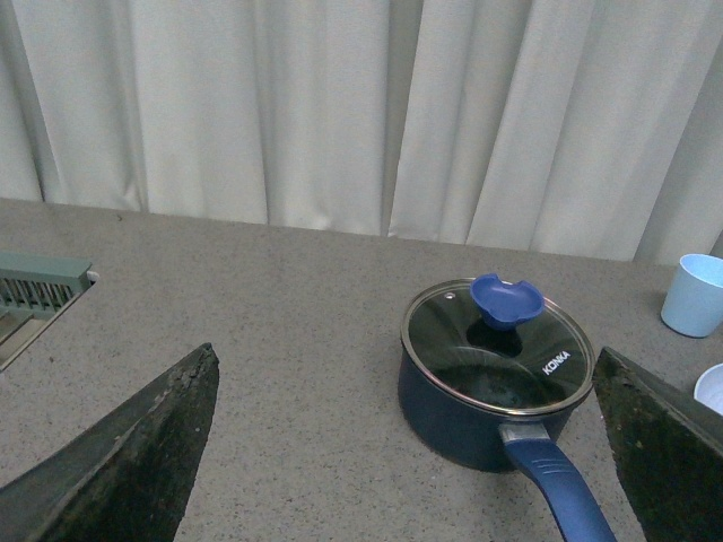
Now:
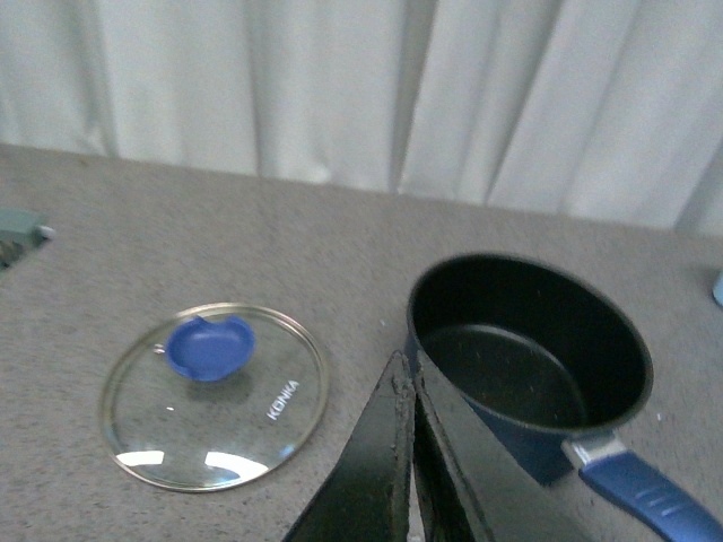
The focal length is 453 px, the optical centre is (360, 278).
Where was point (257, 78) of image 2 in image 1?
[265, 144]
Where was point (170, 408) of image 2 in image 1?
hidden
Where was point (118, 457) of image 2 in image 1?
hidden
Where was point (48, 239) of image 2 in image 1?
[93, 282]
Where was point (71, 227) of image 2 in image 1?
[112, 271]
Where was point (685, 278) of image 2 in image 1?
[638, 303]
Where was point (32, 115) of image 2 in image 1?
[79, 179]
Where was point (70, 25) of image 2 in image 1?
[115, 108]
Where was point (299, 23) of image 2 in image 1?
[300, 101]
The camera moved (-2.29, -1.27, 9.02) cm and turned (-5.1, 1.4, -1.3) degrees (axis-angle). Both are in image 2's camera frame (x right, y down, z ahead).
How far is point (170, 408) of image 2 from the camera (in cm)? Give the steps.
In image 1: hidden, so can't triangulate
Depth ≈ 33.8 cm
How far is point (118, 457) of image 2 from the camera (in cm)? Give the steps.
In image 1: hidden, so can't triangulate
Depth ≈ 30.5 cm
